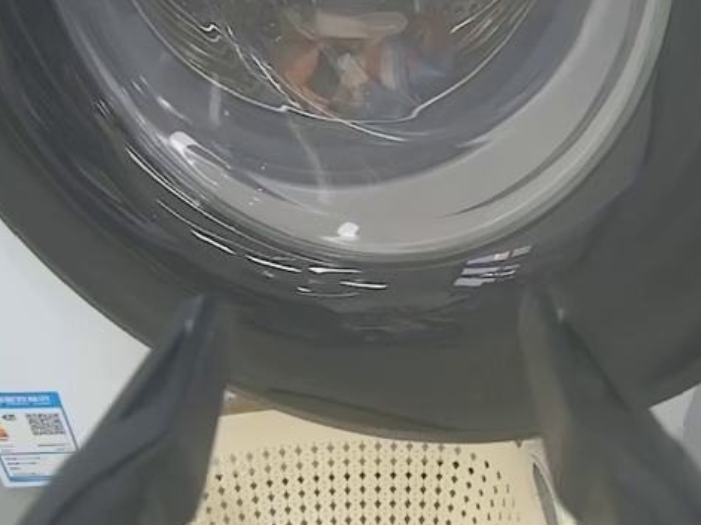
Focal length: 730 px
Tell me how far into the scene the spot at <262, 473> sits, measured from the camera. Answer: 564 mm
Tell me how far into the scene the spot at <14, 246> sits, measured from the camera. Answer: 472 mm
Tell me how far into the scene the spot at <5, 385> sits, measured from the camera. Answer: 550 mm
